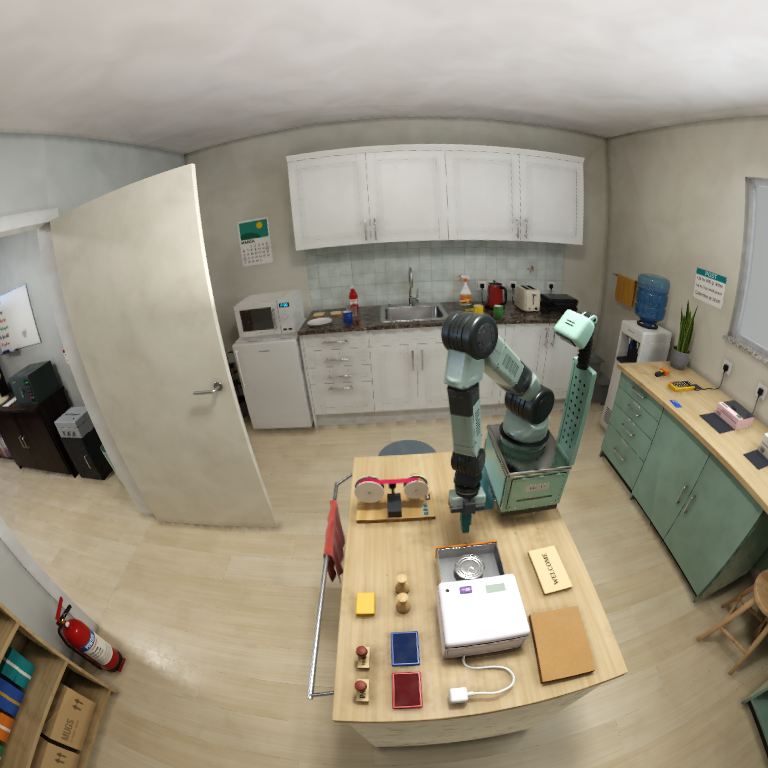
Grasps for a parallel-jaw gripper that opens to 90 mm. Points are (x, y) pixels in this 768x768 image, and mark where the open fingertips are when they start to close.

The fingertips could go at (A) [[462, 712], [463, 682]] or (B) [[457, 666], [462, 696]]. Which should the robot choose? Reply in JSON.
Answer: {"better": "A", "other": "finger_hits_object"}

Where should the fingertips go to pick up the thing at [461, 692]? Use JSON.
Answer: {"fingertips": [[452, 711], [470, 687]]}

